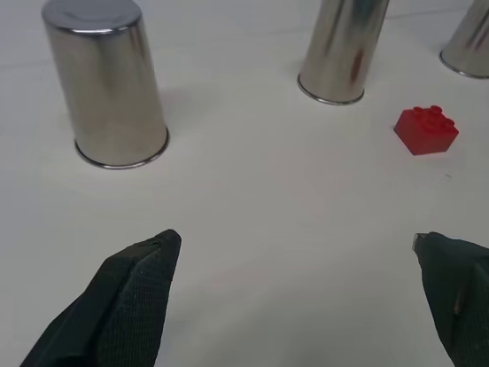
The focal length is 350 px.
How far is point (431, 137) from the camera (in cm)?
24.9
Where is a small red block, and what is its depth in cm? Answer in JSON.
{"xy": [427, 130], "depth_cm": 25.0}
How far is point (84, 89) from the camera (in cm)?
18.1
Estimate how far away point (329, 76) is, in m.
0.276
